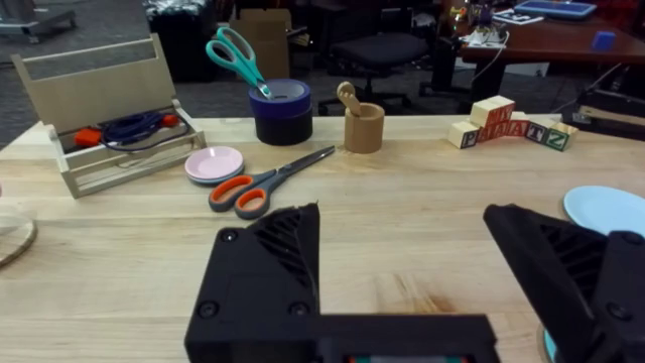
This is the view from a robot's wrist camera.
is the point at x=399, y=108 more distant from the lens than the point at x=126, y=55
yes

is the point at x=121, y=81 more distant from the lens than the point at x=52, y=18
no

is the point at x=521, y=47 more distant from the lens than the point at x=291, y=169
yes

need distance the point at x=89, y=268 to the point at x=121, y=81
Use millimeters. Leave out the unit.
294

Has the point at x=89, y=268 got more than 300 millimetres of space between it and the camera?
yes

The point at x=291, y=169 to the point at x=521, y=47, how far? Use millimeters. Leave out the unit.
1221

